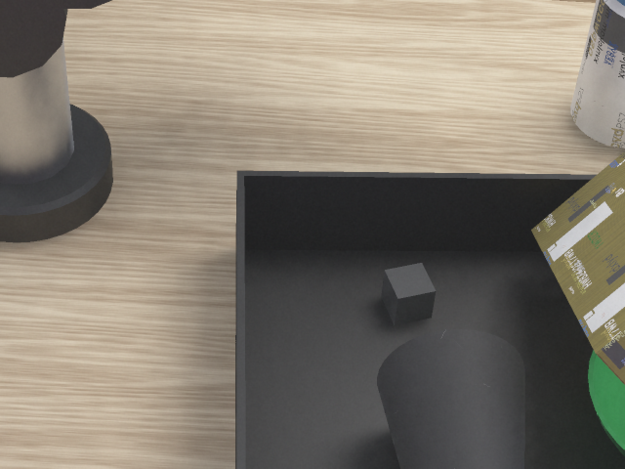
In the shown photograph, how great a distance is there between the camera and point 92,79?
3.630 feet

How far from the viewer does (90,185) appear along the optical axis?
0.973 meters

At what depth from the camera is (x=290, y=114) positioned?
1.088 m

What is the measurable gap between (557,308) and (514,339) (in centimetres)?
4.5

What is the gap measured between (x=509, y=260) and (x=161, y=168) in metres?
0.270

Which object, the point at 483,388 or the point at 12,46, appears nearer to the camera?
the point at 483,388

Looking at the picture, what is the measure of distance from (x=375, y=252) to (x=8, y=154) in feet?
0.873

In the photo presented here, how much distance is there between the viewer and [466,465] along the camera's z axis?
0.761m

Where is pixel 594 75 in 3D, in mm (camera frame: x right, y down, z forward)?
(215, -121, 1045)

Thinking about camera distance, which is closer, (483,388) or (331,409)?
(483,388)

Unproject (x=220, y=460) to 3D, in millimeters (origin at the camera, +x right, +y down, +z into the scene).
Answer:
(-57, 141, 853)

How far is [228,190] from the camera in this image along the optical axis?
3.359 feet

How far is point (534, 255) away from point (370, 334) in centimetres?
14.5

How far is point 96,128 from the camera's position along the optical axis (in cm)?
101.2

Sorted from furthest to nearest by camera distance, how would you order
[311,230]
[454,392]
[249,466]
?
[311,230] → [249,466] → [454,392]

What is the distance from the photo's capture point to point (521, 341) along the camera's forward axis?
0.930 m

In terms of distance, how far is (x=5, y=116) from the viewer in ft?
3.025

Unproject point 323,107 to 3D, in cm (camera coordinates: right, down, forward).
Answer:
(0.9, -10.1, 109.6)

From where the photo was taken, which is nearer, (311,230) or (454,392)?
(454,392)

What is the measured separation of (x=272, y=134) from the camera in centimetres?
107.1

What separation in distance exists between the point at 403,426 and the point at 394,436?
16 millimetres

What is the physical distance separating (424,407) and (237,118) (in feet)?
1.212

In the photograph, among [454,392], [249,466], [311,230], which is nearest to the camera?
[454,392]
